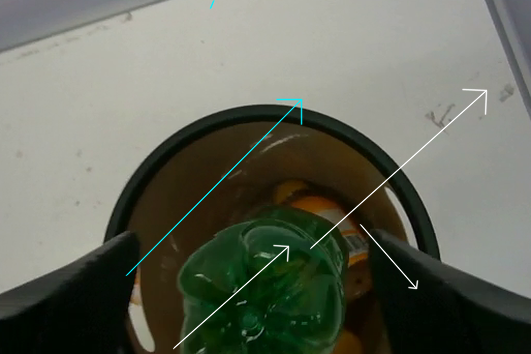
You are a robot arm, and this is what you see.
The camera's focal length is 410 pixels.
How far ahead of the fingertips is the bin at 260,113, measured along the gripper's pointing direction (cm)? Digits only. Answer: 10.4
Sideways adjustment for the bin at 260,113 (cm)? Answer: 0.3 to the right
